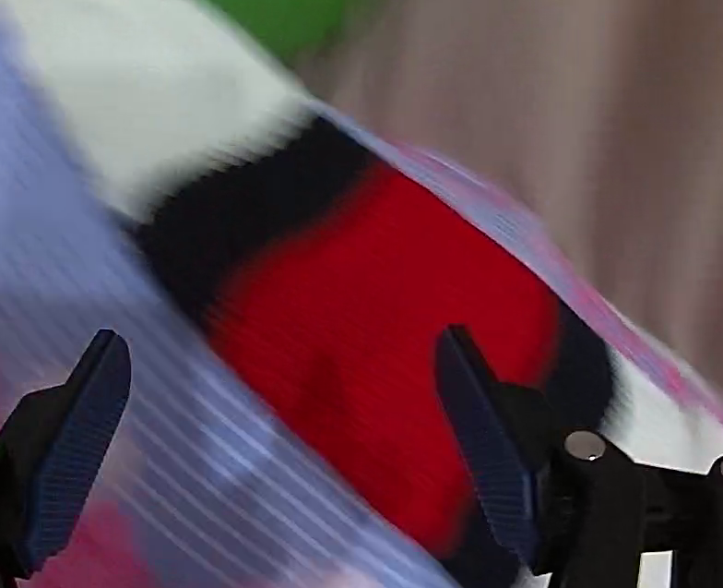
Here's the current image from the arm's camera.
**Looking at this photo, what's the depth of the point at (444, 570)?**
18.5 cm from the camera.

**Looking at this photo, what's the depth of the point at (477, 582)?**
18.5 cm from the camera.

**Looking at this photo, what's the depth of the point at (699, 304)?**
31.7 cm from the camera.

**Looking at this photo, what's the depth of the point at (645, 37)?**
24.4 cm from the camera.

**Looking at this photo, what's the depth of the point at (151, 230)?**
19.7 cm from the camera.

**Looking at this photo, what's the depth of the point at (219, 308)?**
19.4 cm from the camera.

